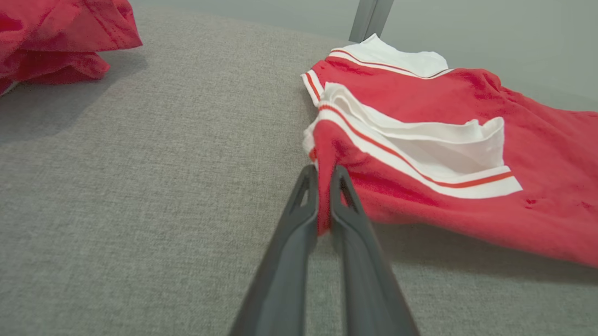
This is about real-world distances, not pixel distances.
the point at x=84, y=166 distance from the point at x=82, y=86: 8.5 cm
more remote of the point at x=459, y=191 and the point at x=215, y=134: the point at x=215, y=134
farther-by the point at x=378, y=117 vs the point at x=336, y=322: 5.1 cm
camera distance difference the point at x=82, y=86 vs the point at x=84, y=166: 4.4 cm
depth of the point at x=395, y=155: 14.6 cm
